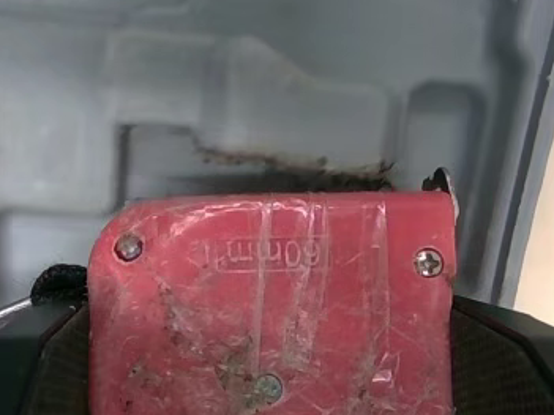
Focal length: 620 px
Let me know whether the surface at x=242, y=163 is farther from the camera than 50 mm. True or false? True.
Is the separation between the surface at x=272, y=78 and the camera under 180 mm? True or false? True.
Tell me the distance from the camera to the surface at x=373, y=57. 103 mm.
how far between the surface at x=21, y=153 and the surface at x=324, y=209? 52 mm.
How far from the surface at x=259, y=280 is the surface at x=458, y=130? 43 mm.
